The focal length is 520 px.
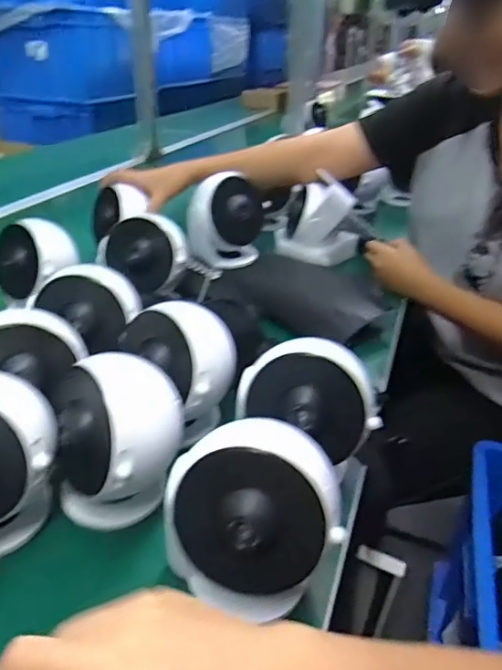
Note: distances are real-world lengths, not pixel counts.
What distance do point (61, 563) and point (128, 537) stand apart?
0.173 ft

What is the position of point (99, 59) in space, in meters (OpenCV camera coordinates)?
(-0.557, -1.008, 1.889)

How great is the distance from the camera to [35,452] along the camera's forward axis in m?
0.351

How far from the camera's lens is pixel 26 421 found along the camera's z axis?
35.4cm

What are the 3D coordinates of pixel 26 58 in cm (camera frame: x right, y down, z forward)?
(-81.6, -100.1, 186.9)

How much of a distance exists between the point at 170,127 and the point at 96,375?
218.1 centimetres

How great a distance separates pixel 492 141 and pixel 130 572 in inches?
28.68

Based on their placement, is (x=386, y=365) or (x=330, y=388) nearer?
(x=330, y=388)

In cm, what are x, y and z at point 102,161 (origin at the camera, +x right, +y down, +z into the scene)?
(-48.6, -57.0, 169.1)

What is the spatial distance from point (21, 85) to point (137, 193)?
149.0 cm

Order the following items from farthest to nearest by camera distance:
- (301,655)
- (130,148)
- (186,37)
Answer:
1. (186,37)
2. (130,148)
3. (301,655)

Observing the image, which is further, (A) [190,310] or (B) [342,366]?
(A) [190,310]

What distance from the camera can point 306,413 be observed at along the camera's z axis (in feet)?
1.323

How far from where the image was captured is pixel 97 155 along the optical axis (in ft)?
5.532

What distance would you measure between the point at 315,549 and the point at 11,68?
2143 millimetres

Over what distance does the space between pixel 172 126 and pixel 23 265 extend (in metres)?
1.887

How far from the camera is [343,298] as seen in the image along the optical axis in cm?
75.0

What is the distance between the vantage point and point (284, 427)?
348mm

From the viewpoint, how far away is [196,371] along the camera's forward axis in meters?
0.435

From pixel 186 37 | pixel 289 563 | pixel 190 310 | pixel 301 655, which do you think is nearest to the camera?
pixel 301 655

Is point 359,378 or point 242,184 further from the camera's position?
point 242,184

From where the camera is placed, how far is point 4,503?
361 mm

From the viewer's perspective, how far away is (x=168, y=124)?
2296mm
